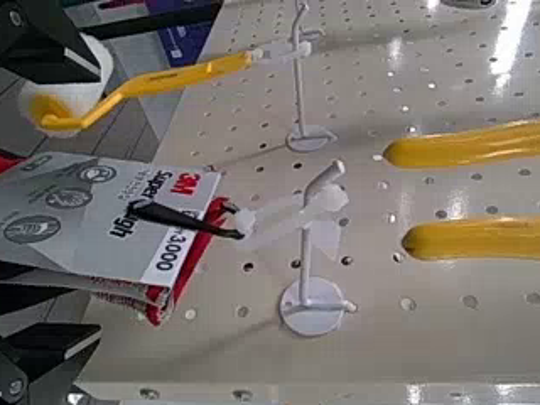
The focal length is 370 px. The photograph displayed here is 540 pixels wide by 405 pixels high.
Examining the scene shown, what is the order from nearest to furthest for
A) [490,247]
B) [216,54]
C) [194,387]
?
[490,247] < [194,387] < [216,54]

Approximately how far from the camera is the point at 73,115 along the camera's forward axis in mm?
240

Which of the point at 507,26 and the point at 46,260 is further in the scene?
the point at 507,26

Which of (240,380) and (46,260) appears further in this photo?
(240,380)

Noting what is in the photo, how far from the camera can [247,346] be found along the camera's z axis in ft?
0.601

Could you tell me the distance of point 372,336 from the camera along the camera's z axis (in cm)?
17.5

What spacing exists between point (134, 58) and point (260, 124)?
7.422ft

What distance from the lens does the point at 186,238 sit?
0.126m

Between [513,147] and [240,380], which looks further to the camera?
[240,380]

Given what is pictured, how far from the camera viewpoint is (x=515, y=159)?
0.770 feet

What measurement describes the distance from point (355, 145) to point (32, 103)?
220 millimetres

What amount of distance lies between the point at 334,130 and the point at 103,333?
8.45 inches

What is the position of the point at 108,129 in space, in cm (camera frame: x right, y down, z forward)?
(-31.2, -14.3, 70.9)

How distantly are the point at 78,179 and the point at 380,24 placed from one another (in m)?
0.387

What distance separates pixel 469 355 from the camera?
161 mm

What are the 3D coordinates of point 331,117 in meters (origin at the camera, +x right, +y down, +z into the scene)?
(0.052, -0.073, 0.310)

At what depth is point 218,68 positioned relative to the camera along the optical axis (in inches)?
9.59

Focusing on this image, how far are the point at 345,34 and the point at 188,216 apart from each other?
0.361 meters

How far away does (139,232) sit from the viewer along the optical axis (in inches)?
4.95

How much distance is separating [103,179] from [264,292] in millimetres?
102

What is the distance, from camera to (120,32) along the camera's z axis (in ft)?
2.094

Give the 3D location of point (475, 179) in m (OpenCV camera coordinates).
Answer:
(0.130, -0.015, 0.230)

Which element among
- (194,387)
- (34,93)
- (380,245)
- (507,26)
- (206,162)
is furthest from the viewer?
(507,26)
